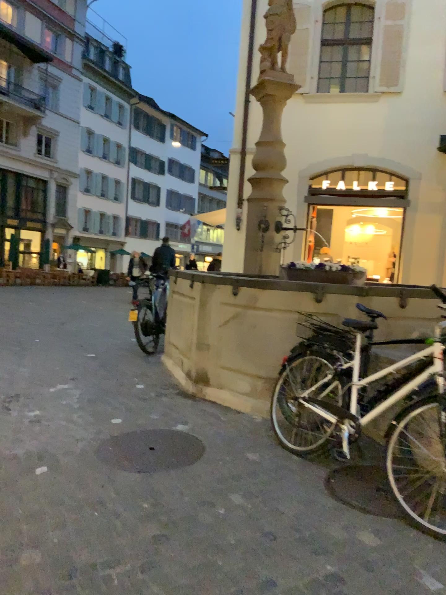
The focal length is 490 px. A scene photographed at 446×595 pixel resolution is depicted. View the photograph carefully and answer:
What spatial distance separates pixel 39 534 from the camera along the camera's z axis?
7.40ft

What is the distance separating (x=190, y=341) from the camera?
4539 mm

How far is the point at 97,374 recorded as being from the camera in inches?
197

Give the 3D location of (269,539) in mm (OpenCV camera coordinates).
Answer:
(217, 1139, 2266)

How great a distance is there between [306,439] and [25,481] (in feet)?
5.74

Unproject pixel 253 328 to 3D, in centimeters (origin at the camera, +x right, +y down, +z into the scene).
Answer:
(26, 31, 410)

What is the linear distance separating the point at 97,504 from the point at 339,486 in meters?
1.32

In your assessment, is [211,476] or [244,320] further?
[244,320]

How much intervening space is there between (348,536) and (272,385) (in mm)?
1709

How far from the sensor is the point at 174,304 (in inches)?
188

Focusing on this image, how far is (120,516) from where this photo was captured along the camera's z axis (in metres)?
2.41

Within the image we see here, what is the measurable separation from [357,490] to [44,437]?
207 centimetres

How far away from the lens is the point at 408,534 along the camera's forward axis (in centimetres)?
234

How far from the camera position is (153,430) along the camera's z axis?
3.55 meters

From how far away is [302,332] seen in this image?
3.81 m

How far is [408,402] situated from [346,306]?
3.93 feet

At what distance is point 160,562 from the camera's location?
207cm

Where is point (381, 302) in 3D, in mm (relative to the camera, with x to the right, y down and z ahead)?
(1265, 89, 3932)

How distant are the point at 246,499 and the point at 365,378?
1005 mm
